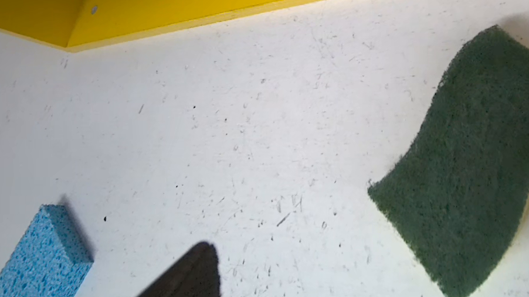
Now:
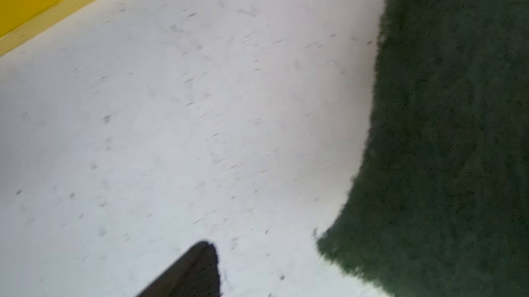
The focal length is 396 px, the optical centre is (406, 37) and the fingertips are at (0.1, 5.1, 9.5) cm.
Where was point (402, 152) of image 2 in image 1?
[432, 151]
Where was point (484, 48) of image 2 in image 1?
[495, 108]
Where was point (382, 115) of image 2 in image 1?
[427, 126]
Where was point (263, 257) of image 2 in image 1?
[327, 197]
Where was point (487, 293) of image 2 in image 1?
[456, 249]
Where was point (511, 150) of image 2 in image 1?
[492, 170]
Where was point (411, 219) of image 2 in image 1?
[425, 192]
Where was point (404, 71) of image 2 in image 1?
[447, 107]
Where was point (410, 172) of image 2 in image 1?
[433, 164]
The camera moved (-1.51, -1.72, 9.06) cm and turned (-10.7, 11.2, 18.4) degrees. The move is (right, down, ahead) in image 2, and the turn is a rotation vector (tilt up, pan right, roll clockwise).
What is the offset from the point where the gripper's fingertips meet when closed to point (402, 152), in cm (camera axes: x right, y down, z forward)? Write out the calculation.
Same point in image 1: (432, 151)
Lens distortion: small
With the camera's turn undone = (432, 151) rotated by (10.7, -11.2, -18.4) degrees = (378, 74)
Parallax in y = 74 − 152 = -78 px
Pixels from centre = 74 − 37 = 37 px
Depth = (focal length × move down − pixels from centre × move ahead) / parallax = (396 × (-1.72) − 37 × 9.06) / (-78) = (-681.12 − 335.22) / (-78) = -1016.34 / (-78) = 13.0 cm
Right of the camera ≈ -0.1 cm
Down from the camera ≈ 3.6 cm
From the fingertips = (right, down, depth) − fingertips = (-0.1, 3.6, 13.0) − (0.1, 5.1, 9.5) = (-0.2, -1.5, 3.5) cm
Would the fingertips close on that exact spot? no
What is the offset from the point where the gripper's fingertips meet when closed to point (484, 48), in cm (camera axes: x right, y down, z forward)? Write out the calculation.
Same point in image 1: (495, 108)
Lens distortion: small
With the camera's turn undone = (495, 108) rotated by (10.7, -11.2, -18.4) degrees = (422, 15)
Parallax in x = 422 − 484 = -62 px
Pixels from centre = 422 − 406 = 16 px
Depth = (focal length × move right − pixels from centre × move ahead) / parallax = (396 × (-1.51) − 16 × 9.06) / (-62) = (-597.96 − 144.96) / (-62) = -742.92 / (-62) = 12.0 cm
Right of the camera = (x − centre x) × depth / focal length = (484 − 406) × 12.0 / 396 = 2.4 cm
Down from the camera = (y − centre y) × depth / focal length = (48 − 37) × 12.0 / 396 = 0.3 cm
From the fingertips = (right, down, depth) − fingertips = (2.4, 0.3, 12.0) − (0.1, 5.1, 9.5) = (2.3, -4.8, 2.5) cm
Would the fingertips close on that exact spot? no
